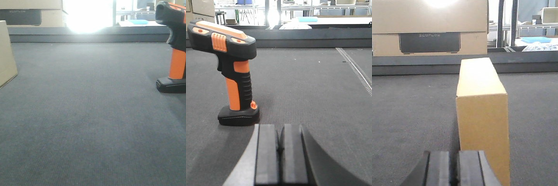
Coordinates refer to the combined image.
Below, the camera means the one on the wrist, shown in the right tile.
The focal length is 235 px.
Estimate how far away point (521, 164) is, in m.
0.381
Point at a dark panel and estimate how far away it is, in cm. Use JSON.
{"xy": [430, 43], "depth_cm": 97.9}
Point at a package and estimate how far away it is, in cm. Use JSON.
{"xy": [483, 110], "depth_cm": 23.5}
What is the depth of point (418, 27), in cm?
96.6
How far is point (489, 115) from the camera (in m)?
0.237
